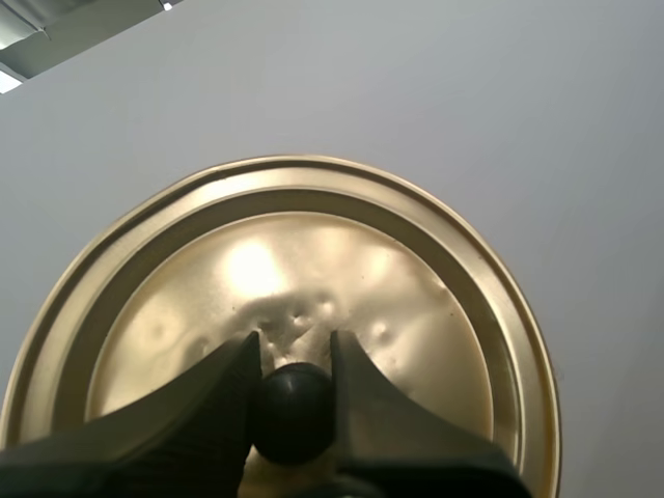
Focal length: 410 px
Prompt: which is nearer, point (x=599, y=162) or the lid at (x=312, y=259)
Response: lid at (x=312, y=259)

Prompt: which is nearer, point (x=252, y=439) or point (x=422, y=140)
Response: point (x=252, y=439)

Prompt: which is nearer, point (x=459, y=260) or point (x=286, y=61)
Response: point (x=459, y=260)

